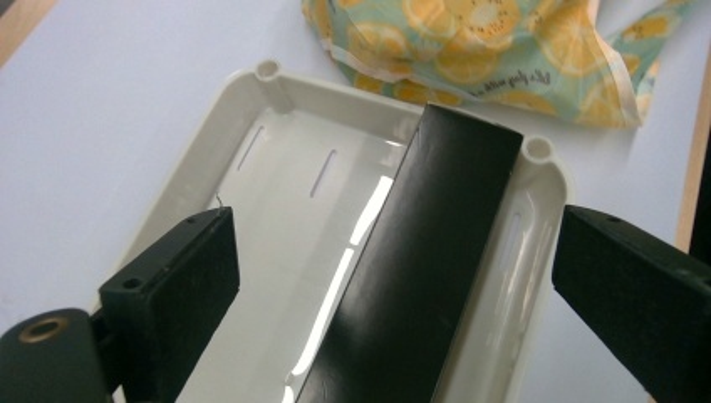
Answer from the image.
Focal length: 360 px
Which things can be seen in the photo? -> The photo shows a pale tray, a long black box, a bag-like item with a yellow fruit print, a white surface and the dark jaws of a gripper.
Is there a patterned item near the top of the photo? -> Yes, an item with a patterned surface is visible near the top.
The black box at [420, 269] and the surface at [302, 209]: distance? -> about 10.0 cm
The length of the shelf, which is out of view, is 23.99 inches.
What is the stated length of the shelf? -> 23.99 inches
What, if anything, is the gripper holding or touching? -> The gripper does not appear to be holding anything, as its jaws are open.
